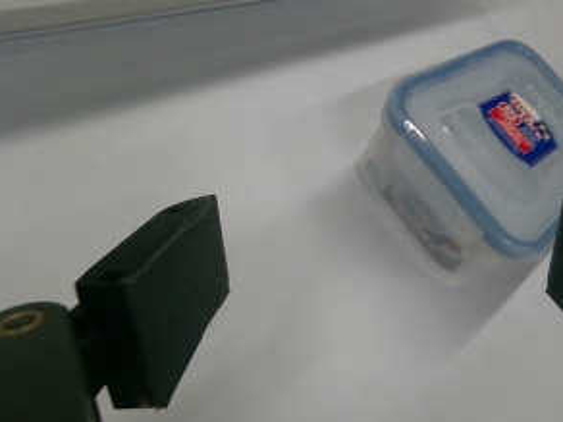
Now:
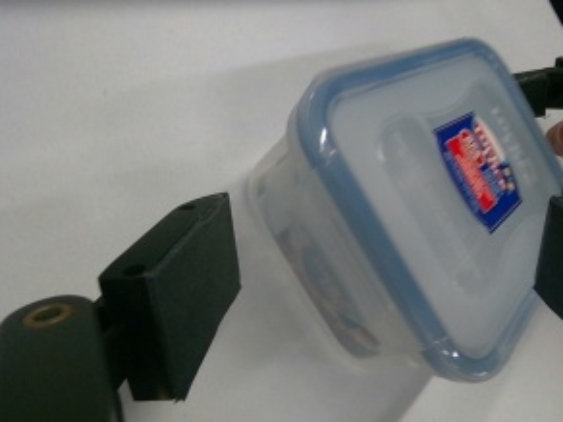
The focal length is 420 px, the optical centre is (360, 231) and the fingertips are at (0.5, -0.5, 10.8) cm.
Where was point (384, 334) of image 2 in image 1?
[460, 234]
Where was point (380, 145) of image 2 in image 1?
[441, 118]
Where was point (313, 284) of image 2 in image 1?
[412, 218]
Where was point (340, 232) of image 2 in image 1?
[422, 173]
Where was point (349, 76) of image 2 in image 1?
[415, 79]
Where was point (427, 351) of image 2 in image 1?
[487, 236]
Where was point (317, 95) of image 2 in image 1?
[396, 95]
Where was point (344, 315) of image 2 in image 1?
[433, 232]
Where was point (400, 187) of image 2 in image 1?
[458, 143]
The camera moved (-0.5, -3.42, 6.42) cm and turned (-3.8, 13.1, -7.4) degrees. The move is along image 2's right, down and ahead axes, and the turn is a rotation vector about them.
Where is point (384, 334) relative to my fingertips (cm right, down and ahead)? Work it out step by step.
Same point in image 1: (460, 234)
Lens distortion: small
Corrected for the turn = (460, 234) rotated by (3.8, -13.1, 7.4) degrees = (363, 213)
Parallax in y = 213 - 334 = -121 px
Pixels from centre = 213 - 231 = -18 px
Depth = (focal length * move down - pixels from centre * move ahead) / parallax = (420 * (-3.42) - (-18) * 6.42) / (-121) = (-1436.4 - (-115.56)) / (-121) = -1320.84 / (-121) = 10.9 cm
Right of the camera = (x - centre x) * depth / focal length = (384 - 360) * 10.9 / 420 = 0.6 cm
Down from the camera = (y - centre y) * depth / focal length = (334 - 231) * 10.9 / 420 = 2.7 cm
From the fingertips = (right, down, depth) - fingertips = (0.6, 2.7, 10.9) - (0.5, -0.5, 10.8) = (0.1, 3.2, 0.1) cm
Would the fingertips close on that exact spot? no
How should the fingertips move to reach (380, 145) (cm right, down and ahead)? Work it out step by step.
Same point in image 1: (441, 118)
Lens distortion: small
Corrected for the turn = (441, 118) rotated by (3.8, -13.1, 7.4) degrees = (360, 96)
Parallax in y = 96 - 145 = -49 px
Pixels from centre = 96 - 231 = -135 px
Depth = (focal length * move down - pixels from centre * move ahead) / parallax = (420 * (-3.42) - (-135) * 6.42) / (-49) = (-1436.4 - (-866.7)) / (-49) = -569.7 / (-49) = 11.6 cm
Right of the camera = (x - centre x) * depth / focal length = (380 - 360) * 11.6 / 420 = 0.6 cm
Down from the camera = (y - centre y) * depth / focal length = (145 - 231) * 11.6 / 420 = -2.4 cm
From the fingertips = (right, down, depth) - fingertips = (0.6, -2.4, 11.6) - (0.5, -0.5, 10.8) = (0.1, -1.9, 0.8) cm
Would the fingertips close on that exact spot? maybe
